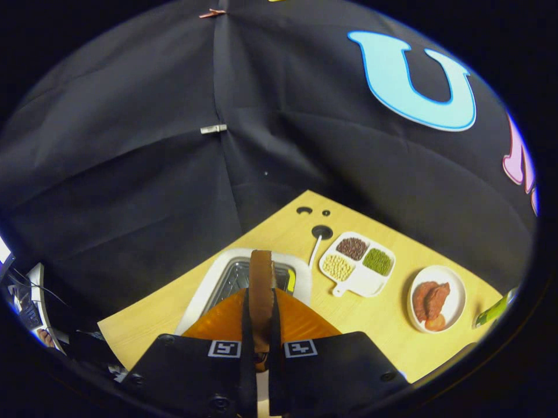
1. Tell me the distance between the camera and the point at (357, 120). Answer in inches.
about 16.9 inches
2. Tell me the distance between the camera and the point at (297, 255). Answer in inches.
about 15.6 inches
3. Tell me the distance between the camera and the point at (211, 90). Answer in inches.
about 21.2 inches
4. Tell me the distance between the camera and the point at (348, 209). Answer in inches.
about 21.0 inches
